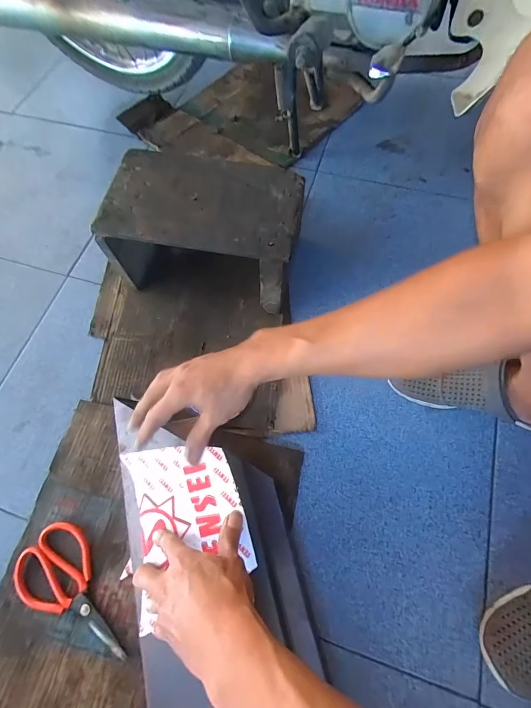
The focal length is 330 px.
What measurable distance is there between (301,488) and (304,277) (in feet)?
1.196

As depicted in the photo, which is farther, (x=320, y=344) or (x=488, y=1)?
(x=488, y=1)

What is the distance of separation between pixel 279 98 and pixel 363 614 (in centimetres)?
94.1

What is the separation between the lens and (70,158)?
0.802 meters

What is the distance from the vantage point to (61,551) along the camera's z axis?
1.511 ft

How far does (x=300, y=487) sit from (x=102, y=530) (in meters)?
0.290

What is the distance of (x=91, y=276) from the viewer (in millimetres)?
655

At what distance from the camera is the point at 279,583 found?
0.418m

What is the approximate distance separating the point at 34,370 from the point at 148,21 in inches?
24.90

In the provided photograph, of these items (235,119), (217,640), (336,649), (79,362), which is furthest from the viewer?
(235,119)

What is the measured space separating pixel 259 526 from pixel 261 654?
9.33 inches

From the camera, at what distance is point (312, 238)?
2.120 ft

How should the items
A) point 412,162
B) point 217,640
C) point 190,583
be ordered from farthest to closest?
1. point 412,162
2. point 190,583
3. point 217,640

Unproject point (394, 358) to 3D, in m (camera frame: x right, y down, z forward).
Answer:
(0.107, 0.004, 0.275)

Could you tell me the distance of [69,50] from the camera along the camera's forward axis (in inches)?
32.01

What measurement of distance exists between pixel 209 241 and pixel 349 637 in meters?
0.556

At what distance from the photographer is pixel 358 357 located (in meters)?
0.291

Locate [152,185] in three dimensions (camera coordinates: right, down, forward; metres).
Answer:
(-0.176, -0.263, 0.516)

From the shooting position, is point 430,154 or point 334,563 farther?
point 430,154

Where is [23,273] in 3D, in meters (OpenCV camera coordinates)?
(-0.486, -0.162, 0.665)

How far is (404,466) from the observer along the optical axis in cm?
49.5

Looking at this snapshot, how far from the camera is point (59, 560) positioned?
455mm

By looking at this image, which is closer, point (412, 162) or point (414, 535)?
point (414, 535)
